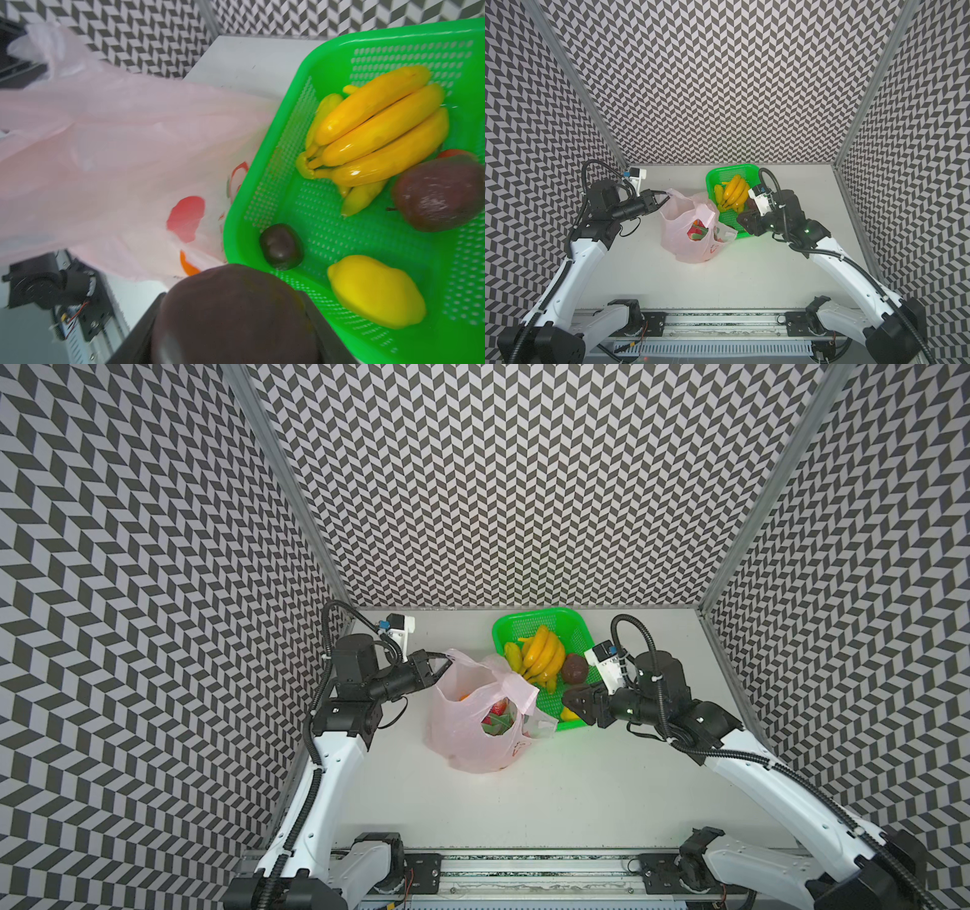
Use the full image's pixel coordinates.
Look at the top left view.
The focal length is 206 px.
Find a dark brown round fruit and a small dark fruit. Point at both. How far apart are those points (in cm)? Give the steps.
Dark brown round fruit: at (233, 314), depth ≈ 6.6 cm
Small dark fruit: at (282, 246), depth ≈ 27.3 cm
Offset in the image plane ≈ 8.2 cm
Depth offset = 27.3 - 6.6 = 20.7 cm
Total distance = sqrt(offset in the image plane^2 + depth offset^2) = sqrt(8.2^2 + 20.7^2) = 22.3 cm
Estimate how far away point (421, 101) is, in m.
0.238
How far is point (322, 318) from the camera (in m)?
0.071
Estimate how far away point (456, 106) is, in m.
0.290
